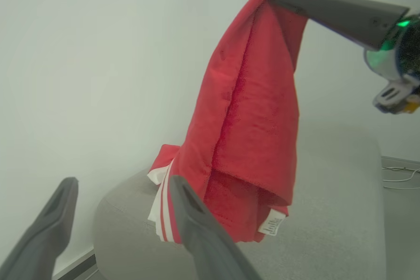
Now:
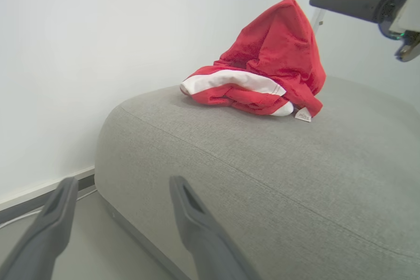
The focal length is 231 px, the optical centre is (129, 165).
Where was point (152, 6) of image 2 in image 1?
[118, 112]
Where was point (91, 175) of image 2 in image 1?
[93, 255]
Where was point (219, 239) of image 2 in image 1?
on the gripper
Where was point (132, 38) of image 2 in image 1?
[107, 138]
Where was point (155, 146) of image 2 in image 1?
[136, 234]
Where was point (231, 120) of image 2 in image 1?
hidden
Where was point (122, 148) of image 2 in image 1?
[111, 237]
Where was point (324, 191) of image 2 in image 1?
[264, 259]
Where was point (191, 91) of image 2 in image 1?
[156, 182]
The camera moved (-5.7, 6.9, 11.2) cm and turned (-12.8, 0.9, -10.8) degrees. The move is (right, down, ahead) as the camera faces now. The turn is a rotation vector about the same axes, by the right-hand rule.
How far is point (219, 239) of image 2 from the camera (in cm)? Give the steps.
Match in image 1: it moves with the camera, so can't triangulate
Depth by eye ≈ 7.5 cm
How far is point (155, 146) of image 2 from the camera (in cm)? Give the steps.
Match in image 1: (136, 234)
Lens distortion: small
Without the rotation = (136, 234) rotated by (12.8, -0.9, 10.8) degrees = (124, 181)
Parallax in y = 181 - 146 = 35 px
Pixels from centre = 181 - 165 = 16 px
Depth = (focal length × move down - pixels from centre × move ahead) / parallax = (231 × 6.9 - 16 × 11.2) / 35 = (1593.9 - 179.2) / 35 = 1414.7 / 35 = 40.4 cm
